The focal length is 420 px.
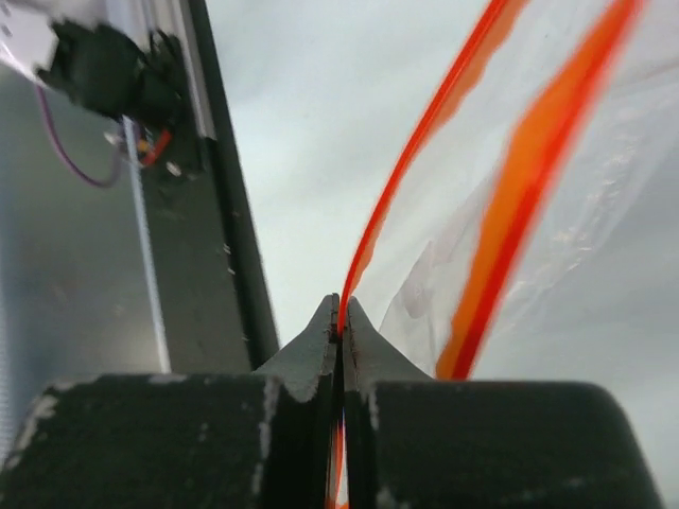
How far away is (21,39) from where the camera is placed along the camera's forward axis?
0.387 m

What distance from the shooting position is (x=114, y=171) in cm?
57.5

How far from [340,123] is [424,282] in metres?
0.189

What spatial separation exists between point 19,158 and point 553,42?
79.1 centimetres

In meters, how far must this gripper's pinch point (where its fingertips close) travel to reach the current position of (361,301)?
0.266

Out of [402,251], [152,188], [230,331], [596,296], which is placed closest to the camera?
[596,296]

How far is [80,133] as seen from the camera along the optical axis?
2.025 feet

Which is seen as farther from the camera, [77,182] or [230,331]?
[77,182]

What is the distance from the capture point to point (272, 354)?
450 millimetres

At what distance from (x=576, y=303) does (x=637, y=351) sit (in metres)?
0.054

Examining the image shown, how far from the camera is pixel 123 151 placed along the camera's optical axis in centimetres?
57.2

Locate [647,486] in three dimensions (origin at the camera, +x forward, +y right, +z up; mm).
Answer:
(29, 22, -16)

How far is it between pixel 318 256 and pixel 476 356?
0.601ft

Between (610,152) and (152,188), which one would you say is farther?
(152,188)

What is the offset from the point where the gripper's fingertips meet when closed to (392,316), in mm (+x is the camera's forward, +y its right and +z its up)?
(250, 47, -40)

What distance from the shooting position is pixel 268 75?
48.3 cm

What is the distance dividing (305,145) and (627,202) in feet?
1.007

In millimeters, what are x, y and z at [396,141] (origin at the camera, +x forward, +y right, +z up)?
(410, 51, 115)

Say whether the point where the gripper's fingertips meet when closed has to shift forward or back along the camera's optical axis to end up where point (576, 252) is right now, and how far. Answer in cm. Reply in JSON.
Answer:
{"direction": "forward", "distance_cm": 18.7}

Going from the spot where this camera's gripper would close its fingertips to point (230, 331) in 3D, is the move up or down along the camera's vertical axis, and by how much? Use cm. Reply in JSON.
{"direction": "down", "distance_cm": 6.7}

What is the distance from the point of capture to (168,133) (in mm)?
525

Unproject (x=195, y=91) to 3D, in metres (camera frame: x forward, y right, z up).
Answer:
(0.517, -0.187, 0.208)

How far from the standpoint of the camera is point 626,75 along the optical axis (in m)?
0.333

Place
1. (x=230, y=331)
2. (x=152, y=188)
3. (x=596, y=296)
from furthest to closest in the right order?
(x=152, y=188)
(x=230, y=331)
(x=596, y=296)

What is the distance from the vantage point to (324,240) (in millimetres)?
435

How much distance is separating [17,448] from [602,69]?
0.428 metres

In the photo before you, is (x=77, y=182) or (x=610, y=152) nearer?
(x=610, y=152)
